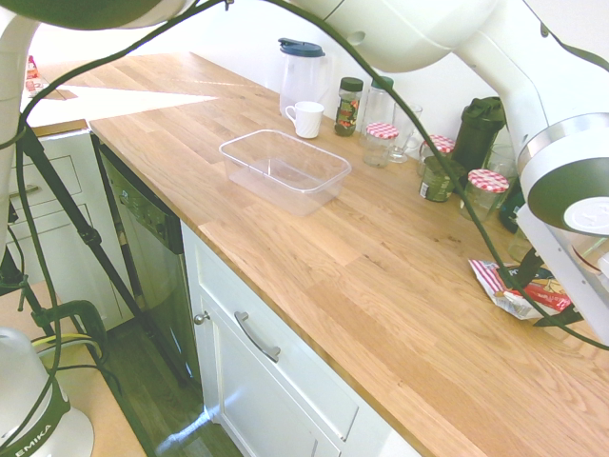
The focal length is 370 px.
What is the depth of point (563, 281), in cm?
44.6
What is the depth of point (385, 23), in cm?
20.2
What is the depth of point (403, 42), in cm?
21.1
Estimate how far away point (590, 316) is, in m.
0.42
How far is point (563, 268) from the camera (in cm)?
44.3
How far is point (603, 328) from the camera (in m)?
0.40
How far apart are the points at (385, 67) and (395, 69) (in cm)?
0.6
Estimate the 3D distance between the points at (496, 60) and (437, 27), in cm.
16.5
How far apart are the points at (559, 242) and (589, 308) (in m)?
0.08
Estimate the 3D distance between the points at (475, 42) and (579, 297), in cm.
31.3
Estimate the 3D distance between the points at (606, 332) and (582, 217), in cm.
18.6
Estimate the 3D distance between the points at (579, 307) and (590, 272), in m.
0.05
